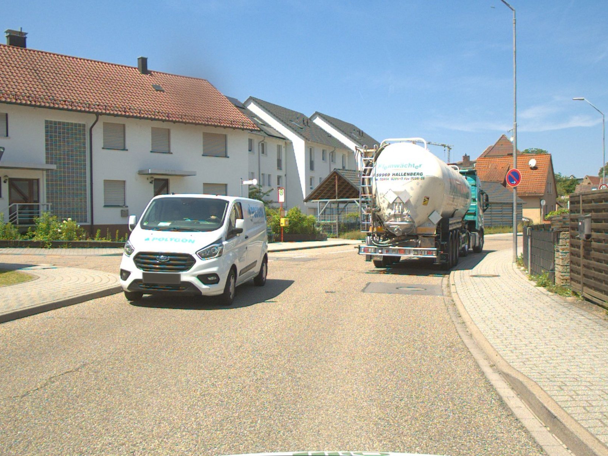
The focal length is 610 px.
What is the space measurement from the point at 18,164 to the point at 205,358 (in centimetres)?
2320

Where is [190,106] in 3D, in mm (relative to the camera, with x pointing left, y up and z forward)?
(6524, 6597, 35138)

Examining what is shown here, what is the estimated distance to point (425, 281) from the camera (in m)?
16.0

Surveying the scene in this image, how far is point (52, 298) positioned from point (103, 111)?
21.7 meters

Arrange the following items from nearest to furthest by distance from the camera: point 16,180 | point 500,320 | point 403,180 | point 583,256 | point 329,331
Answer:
1. point 329,331
2. point 500,320
3. point 583,256
4. point 403,180
5. point 16,180

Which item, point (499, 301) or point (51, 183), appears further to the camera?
point (51, 183)

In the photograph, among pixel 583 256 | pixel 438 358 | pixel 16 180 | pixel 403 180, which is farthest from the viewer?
pixel 16 180

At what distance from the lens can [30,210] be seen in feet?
93.3

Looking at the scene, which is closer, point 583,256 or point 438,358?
point 438,358

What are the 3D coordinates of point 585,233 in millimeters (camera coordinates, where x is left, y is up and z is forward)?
(-4942, -86, 10726)

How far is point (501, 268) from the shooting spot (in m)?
18.3

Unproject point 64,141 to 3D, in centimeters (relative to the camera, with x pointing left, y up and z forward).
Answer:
(1151, 395, 2959)

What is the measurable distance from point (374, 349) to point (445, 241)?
40.0 feet

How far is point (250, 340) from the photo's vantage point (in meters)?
8.03

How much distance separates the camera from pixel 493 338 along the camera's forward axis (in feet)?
26.3

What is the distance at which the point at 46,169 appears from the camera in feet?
90.8

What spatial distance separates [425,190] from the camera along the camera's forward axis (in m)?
17.5

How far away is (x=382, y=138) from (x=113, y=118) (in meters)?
17.8

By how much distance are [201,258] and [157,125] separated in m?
23.7

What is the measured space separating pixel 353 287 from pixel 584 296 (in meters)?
5.00

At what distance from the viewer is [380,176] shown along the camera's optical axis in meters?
17.8

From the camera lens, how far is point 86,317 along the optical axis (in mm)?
9353

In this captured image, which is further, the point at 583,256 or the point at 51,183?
the point at 51,183
